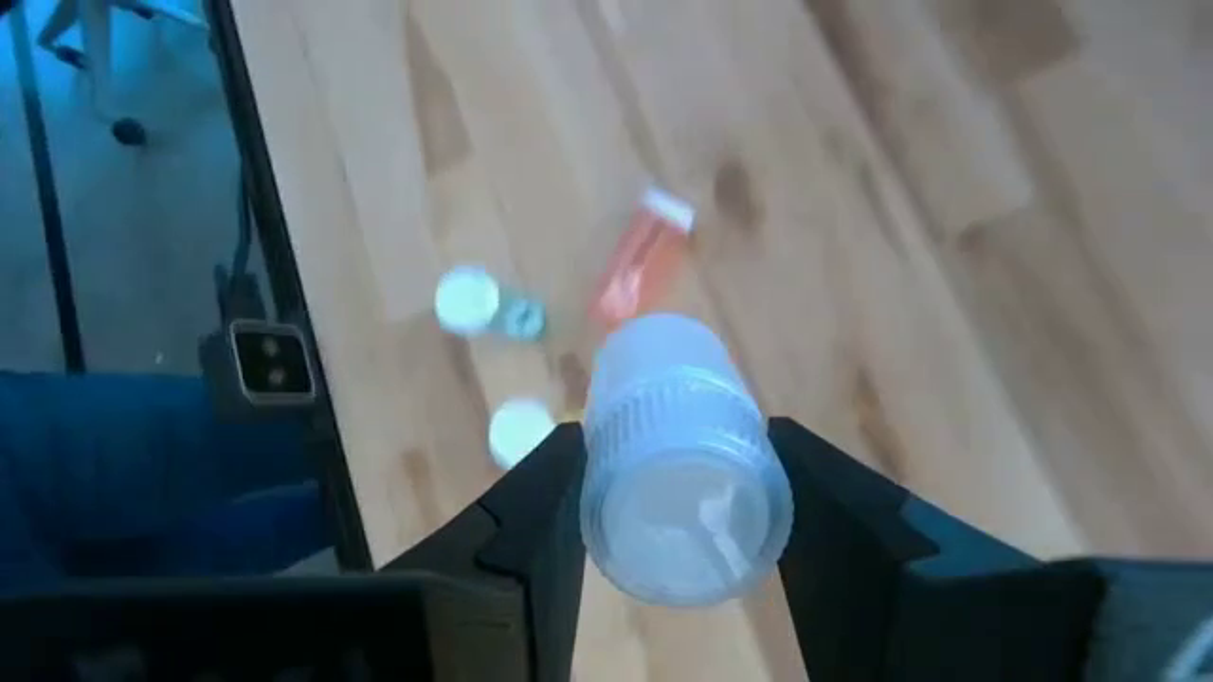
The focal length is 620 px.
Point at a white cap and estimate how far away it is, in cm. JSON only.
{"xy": [520, 425], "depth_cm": 24.5}
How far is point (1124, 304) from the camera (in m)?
0.24
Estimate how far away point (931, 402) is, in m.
0.25
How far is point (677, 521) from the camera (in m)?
0.09
